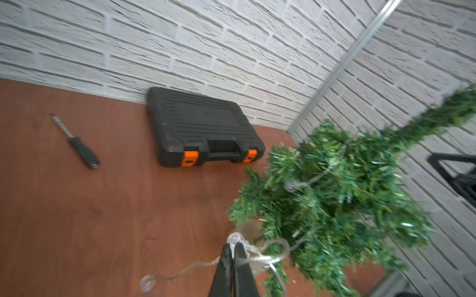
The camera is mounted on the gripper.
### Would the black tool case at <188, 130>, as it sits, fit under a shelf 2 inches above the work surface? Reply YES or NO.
NO

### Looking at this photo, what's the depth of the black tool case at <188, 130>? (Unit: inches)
I'd say 18 inches.

